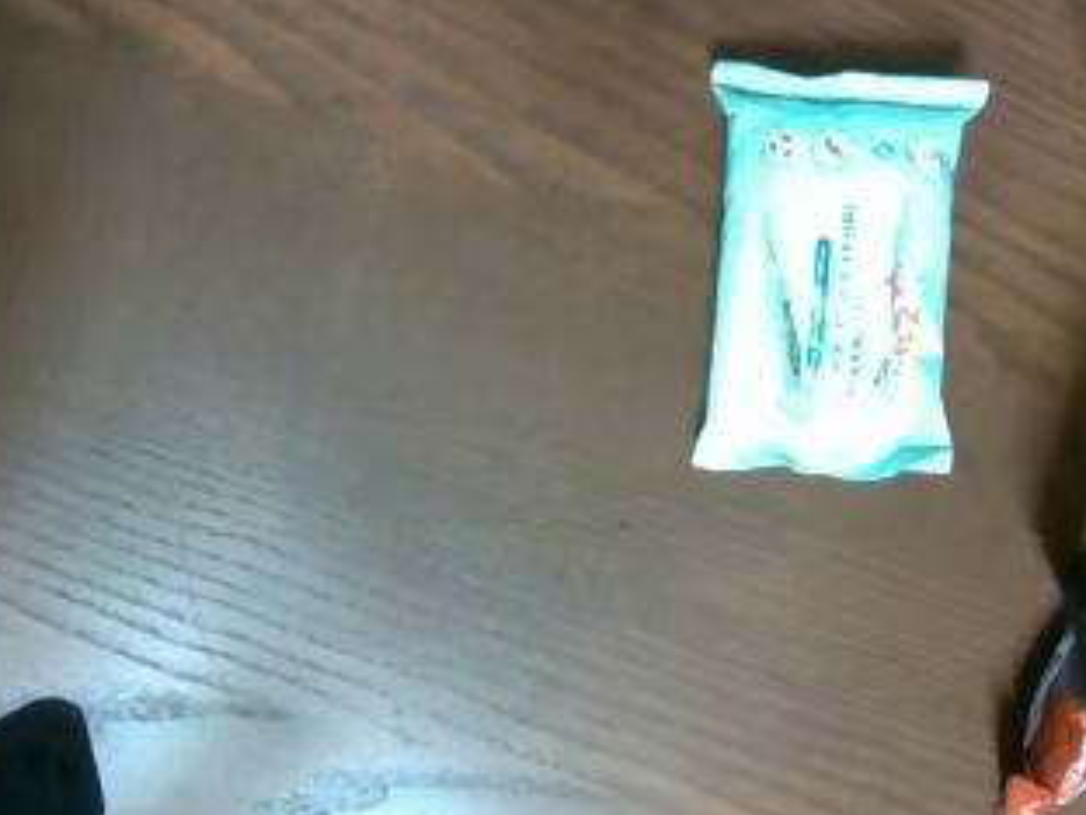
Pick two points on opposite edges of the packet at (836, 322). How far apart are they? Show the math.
True span ≈ 12.8 cm
Endpoints: (826, 474), (853, 74)
Span in the image = sqrt((853 - 826)^2 + (474 - 74)^2) = 401 px
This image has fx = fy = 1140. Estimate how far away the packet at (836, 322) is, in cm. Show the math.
Depth = focal length * true span / span in the image = 1140 * 12.8 / 401 = 36.4 cm
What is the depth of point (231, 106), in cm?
34.6
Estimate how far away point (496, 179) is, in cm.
36.2
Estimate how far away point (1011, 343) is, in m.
0.399
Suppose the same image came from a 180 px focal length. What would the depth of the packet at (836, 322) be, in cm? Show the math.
Depth = focal length * true span / span in the image = 180 * 12.8 / 401 = 5.7 cm
